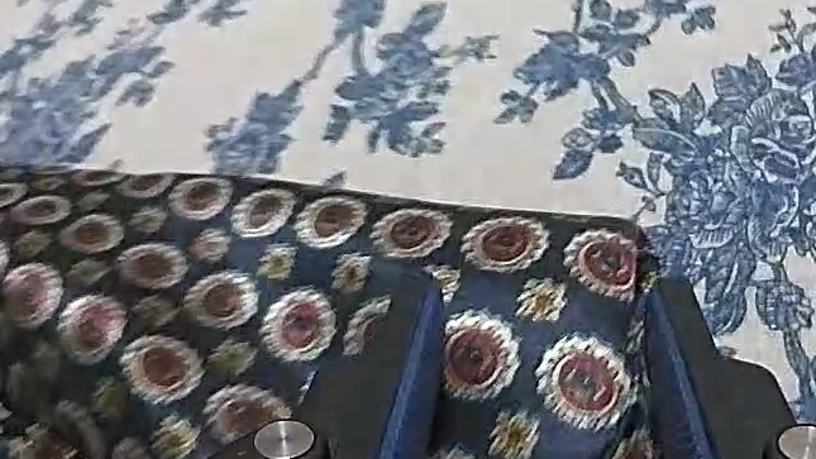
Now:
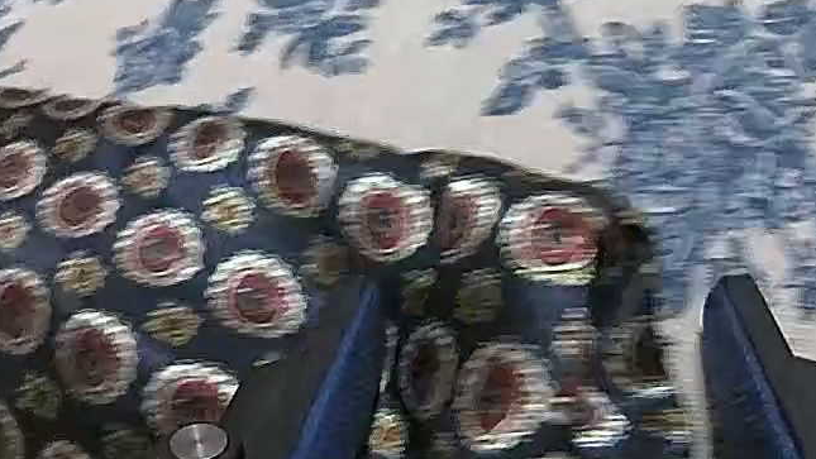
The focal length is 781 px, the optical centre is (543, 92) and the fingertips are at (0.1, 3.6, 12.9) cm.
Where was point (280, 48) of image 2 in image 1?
[364, 135]
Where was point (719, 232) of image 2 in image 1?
[762, 258]
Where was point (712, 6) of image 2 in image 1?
[737, 67]
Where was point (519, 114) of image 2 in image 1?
[584, 176]
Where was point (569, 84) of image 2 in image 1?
[622, 146]
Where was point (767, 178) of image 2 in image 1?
[798, 210]
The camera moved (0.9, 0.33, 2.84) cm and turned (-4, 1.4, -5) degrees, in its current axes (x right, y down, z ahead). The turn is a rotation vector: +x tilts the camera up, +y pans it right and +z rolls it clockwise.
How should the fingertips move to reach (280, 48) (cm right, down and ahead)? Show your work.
Same point in image 1: (364, 135)
Lens distortion: too large to triangulate
Depth by eye ≈ 17.8 cm
Right of the camera ≈ -6.2 cm
Down from the camera ≈ -1.0 cm
Offset = (right, down, depth) - fingertips = (-6.2, -1.0, 17.8) - (0.1, 3.6, 12.9) = (-6.3, -4.6, 4.9) cm
Between the fingers? no
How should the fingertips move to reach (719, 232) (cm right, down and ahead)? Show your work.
Same point in image 1: (762, 258)
Lens distortion: too large to triangulate
Depth by eye ≈ 13.7 cm
Right of the camera = (x - centre x) * depth / focal length = (719 - 543) * 13.7 / 781 = 3.1 cm
Down from the camera = (y - centre y) * depth / focal length = (232 - 92) * 13.7 / 781 = 2.5 cm
Offset = (right, down, depth) - fingertips = (3.1, 2.5, 13.7) - (0.1, 3.6, 12.9) = (3.0, -1.1, 0.8) cm
Between the fingers? maybe
